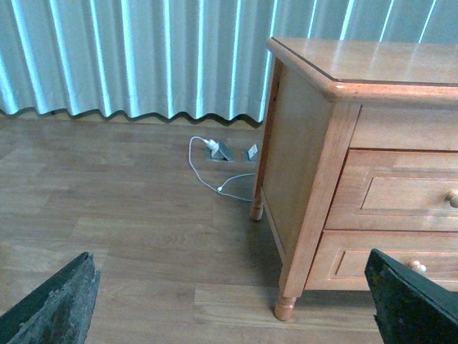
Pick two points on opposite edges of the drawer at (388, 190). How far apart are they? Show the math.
Actual size ≈ 17.8 cm
Edge pixels: (337, 190), (451, 191)
Size in the image = √((451 - 337)² + (191 - 190)²) = 114 px
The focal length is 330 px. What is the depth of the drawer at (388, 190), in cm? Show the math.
Depth = focal length · actual size / size in the image = 330 · 17.8 / 114 = 51.5 cm
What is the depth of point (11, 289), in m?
0.78
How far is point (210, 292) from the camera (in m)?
0.78
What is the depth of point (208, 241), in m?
0.94
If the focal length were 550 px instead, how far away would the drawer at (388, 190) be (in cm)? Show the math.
Depth = focal length · actual size / size in the image = 550 · 17.8 / 114 = 85.9 cm
